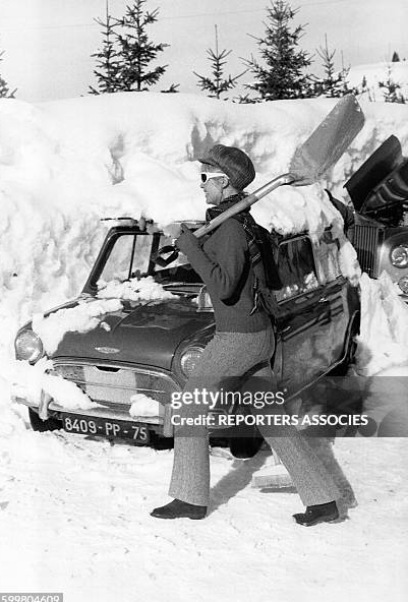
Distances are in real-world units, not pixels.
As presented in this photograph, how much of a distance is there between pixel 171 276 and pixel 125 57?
8286 mm

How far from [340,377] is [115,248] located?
7.71ft

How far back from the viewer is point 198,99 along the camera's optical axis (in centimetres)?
1058

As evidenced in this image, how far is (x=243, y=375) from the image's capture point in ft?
12.7

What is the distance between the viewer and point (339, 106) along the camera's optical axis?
15.2ft

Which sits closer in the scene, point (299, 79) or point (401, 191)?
point (401, 191)

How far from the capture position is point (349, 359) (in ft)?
23.3

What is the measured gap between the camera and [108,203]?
7.62m

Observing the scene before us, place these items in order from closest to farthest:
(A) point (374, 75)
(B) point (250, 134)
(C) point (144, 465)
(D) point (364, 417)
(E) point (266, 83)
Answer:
(C) point (144, 465) < (D) point (364, 417) < (B) point (250, 134) < (E) point (266, 83) < (A) point (374, 75)

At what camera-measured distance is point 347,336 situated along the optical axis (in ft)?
22.1

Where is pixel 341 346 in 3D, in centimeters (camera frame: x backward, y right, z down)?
(-657, 114, 37)

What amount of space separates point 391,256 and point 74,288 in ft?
11.8

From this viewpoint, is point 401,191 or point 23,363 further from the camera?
point 401,191

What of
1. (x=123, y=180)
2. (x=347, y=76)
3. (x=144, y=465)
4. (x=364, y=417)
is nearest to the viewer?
(x=144, y=465)

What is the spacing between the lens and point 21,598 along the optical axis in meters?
3.12

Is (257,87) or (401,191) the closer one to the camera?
(401,191)

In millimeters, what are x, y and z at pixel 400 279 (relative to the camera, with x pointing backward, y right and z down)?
(-8627, 2133, -238)

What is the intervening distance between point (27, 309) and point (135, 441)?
2.66 meters

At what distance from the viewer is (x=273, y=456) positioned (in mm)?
4896

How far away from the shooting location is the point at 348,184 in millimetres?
9145

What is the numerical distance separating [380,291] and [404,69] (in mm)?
14852

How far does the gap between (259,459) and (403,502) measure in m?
1.03

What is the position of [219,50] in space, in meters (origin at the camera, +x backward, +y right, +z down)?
(-11.60, 0.22, -3.66)
